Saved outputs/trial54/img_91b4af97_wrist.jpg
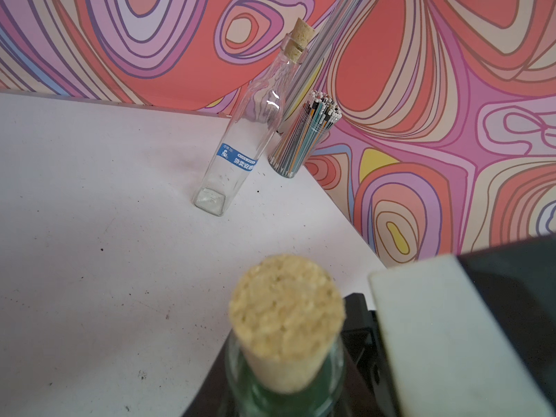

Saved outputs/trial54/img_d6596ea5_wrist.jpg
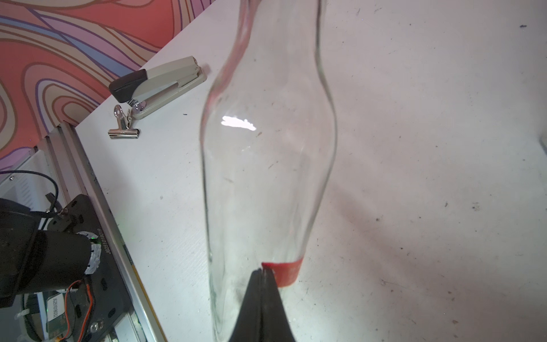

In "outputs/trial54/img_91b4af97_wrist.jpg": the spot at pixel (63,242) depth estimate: 24.9 cm
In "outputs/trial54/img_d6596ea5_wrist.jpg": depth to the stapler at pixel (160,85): 32.6 cm
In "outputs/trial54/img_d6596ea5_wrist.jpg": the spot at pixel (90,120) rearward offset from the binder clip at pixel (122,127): 5.3 cm
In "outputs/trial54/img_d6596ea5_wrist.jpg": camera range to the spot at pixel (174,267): 23.8 cm
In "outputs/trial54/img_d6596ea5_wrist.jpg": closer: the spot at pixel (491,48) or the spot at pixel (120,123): The spot at pixel (491,48)
